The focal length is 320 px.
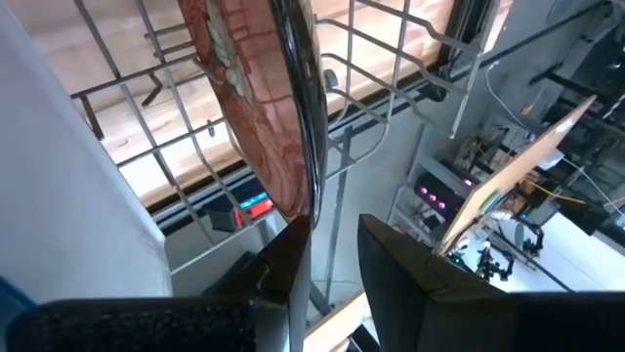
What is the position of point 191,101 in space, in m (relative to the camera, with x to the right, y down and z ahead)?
(-0.107, -0.066, 0.286)

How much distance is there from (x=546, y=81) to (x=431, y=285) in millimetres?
4894

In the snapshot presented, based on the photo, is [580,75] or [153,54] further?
[580,75]

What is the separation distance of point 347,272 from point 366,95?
3795 mm

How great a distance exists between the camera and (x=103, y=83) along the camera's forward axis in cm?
23.2

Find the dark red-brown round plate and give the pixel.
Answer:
[256,109]

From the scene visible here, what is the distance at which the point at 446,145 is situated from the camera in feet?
10.856

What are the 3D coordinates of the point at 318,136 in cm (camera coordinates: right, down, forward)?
(0.3, -1.4, 11.6)

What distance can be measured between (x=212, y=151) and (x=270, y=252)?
28.0 centimetres

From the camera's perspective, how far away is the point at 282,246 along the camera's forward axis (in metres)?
0.080

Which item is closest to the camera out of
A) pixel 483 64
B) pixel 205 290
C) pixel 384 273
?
pixel 384 273

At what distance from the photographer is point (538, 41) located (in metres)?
3.127

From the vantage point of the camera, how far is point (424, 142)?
2.922 m

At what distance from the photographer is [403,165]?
3.046 m

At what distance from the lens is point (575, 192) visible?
11.234 ft

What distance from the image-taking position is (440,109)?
2749mm

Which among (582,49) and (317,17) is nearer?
(317,17)

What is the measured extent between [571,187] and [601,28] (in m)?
1.753
